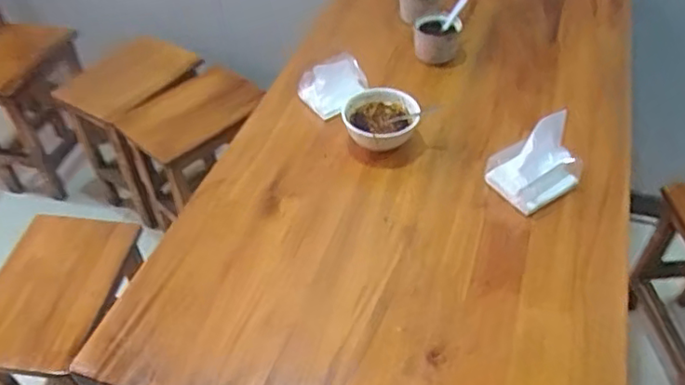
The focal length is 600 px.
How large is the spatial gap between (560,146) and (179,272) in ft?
1.784

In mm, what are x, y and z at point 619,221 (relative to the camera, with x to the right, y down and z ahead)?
(375, 40, 816)

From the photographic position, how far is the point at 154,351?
2.303ft

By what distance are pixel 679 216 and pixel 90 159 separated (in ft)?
4.901

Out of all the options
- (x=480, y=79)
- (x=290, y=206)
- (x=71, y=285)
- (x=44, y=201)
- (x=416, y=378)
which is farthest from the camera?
(x=44, y=201)

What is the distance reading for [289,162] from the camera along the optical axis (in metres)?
0.905

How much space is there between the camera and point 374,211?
838 millimetres

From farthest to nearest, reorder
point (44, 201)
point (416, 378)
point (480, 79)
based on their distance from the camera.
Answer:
point (44, 201) > point (480, 79) > point (416, 378)

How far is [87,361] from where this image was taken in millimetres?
696

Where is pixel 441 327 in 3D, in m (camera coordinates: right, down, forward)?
(0.116, 0.159, 0.705)

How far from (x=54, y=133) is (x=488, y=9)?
1.401 metres

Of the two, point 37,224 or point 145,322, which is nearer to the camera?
point 145,322

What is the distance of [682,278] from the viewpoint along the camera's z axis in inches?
59.58

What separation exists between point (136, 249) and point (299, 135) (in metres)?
0.456

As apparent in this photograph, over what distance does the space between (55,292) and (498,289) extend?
85.7 centimetres

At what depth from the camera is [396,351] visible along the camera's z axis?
0.683m

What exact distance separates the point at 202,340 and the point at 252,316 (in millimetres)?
65

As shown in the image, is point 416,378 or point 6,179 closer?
point 416,378

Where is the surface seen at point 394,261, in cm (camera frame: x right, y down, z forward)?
(6.7, 9.0, 77.8)

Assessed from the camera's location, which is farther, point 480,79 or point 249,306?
point 480,79

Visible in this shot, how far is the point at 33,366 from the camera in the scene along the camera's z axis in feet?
3.351

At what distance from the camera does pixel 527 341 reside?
0.698 meters

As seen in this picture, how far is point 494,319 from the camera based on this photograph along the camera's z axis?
2.342 ft
